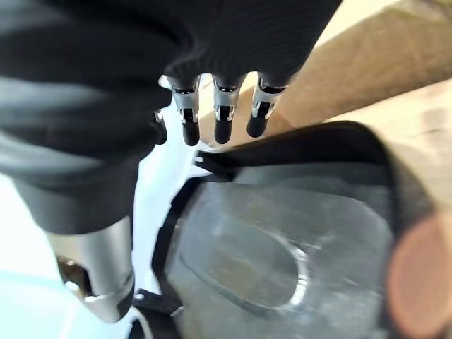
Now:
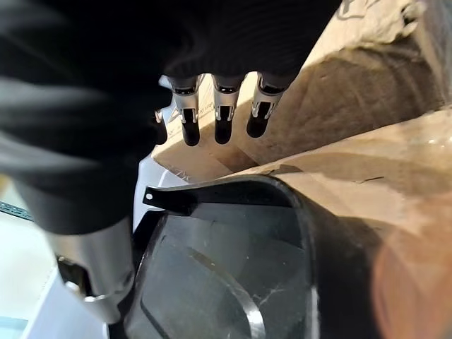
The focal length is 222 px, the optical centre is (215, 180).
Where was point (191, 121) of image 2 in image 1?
on the gripper
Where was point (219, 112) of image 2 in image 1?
on the gripper
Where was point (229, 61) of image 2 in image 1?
on the gripper
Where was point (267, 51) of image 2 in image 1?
on the gripper
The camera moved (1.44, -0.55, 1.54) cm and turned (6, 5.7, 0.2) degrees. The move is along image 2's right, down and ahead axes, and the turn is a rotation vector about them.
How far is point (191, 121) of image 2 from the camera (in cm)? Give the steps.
In image 1: it moves with the camera, so can't triangulate
Depth by eye: about 15.1 cm
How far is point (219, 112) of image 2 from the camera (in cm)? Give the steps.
In image 1: it moves with the camera, so can't triangulate
Depth by eye: about 14.2 cm
